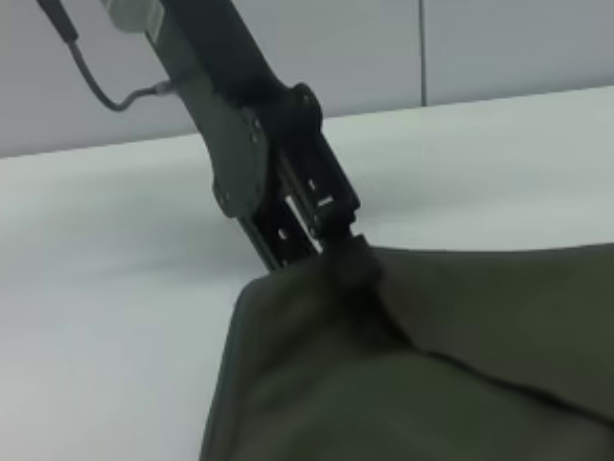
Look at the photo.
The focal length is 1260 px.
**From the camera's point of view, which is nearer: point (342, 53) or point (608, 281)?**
Point (608, 281).

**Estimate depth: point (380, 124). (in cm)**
84.1 centimetres.

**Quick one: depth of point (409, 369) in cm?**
47.9 centimetres.

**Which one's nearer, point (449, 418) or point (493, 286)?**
Point (449, 418).

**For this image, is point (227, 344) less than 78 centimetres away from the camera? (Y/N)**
Y.

